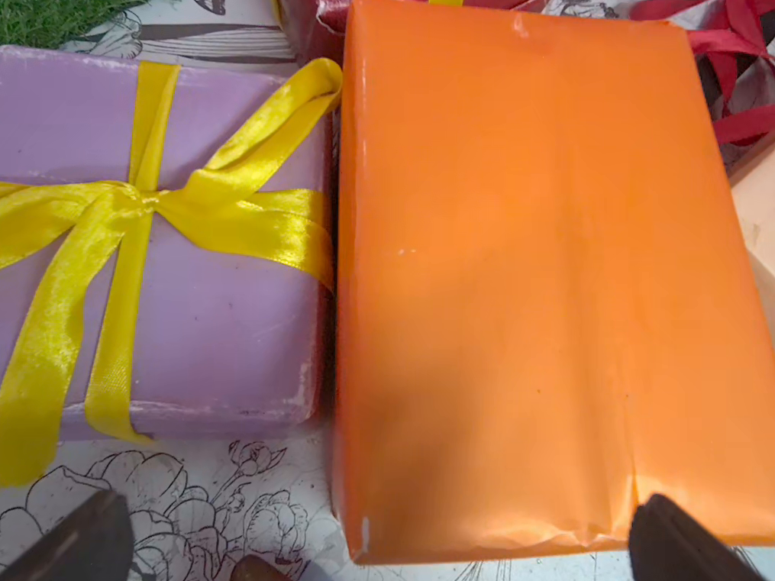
What's the along-axis gap between the gripper tips and the orange box at (558, 372)? Spell it out. -> two inches
How far must the jaws travel forward to reach the level of the lilac box at (233, 314)? Spell it out. -> three inches
How far left or right should I steer the arm to line up with the lilac box at (233, 314)? Spell it out. -> two inches left
